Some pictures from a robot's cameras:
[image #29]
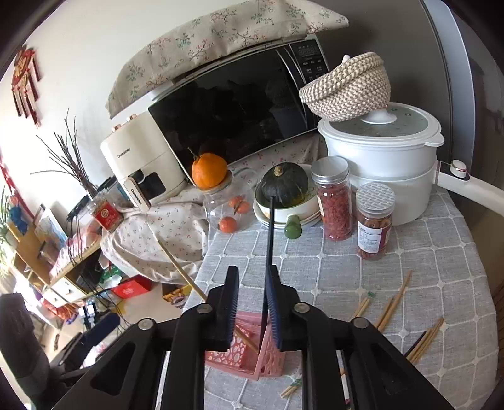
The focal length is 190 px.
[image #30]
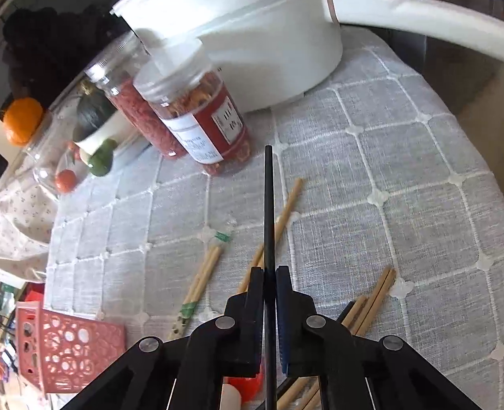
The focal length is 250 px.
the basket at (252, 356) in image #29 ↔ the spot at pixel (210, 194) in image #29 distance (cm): 34
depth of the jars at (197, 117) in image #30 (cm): 17
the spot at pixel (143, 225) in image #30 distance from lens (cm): 25
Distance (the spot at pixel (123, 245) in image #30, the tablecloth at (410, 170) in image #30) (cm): 29
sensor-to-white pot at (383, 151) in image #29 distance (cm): 20
